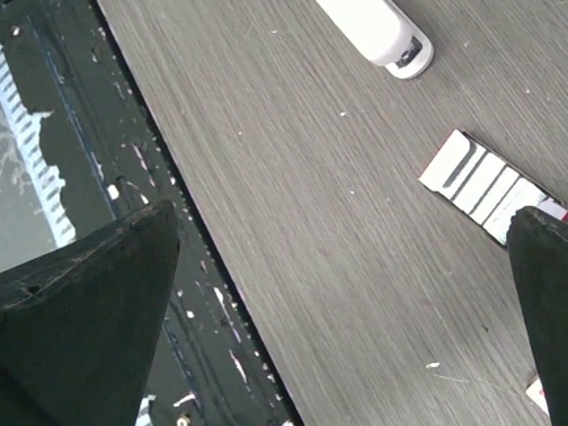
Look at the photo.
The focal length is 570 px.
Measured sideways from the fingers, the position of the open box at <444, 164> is 5.4 cm to the right.
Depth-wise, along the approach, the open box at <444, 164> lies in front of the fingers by 11.2 cm.
